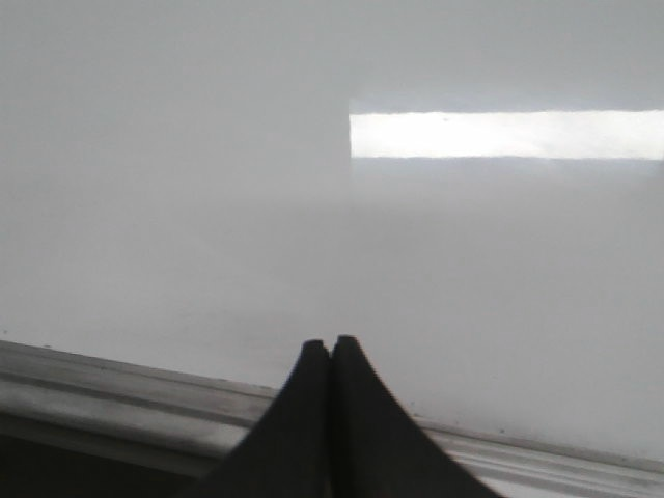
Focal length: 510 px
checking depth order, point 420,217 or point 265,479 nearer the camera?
Point 265,479
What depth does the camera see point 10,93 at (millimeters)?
Around 249 millimeters
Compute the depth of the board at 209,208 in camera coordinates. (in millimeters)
Around 233 millimeters
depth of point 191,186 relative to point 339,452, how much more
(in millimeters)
Around 143 millimeters
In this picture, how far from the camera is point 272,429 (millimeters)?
Around 78 millimeters
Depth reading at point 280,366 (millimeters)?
Around 238 millimeters
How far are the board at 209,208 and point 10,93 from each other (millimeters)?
Around 116 millimeters
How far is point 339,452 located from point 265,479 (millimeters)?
Around 29 millimeters
